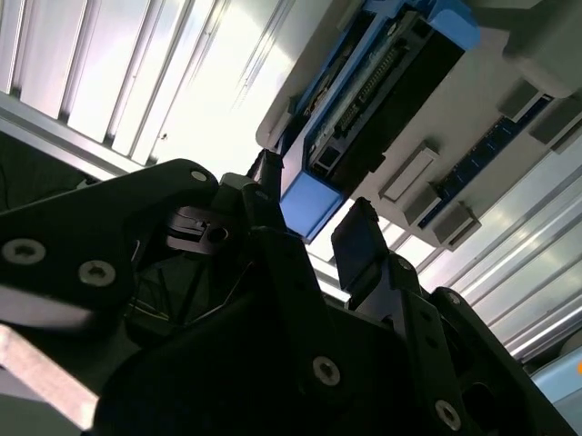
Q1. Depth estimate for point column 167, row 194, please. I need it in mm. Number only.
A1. 91

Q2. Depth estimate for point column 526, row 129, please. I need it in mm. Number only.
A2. 281

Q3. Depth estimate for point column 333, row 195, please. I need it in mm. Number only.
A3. 151

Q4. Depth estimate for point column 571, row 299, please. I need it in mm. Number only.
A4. 383

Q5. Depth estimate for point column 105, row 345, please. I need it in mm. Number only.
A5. 63

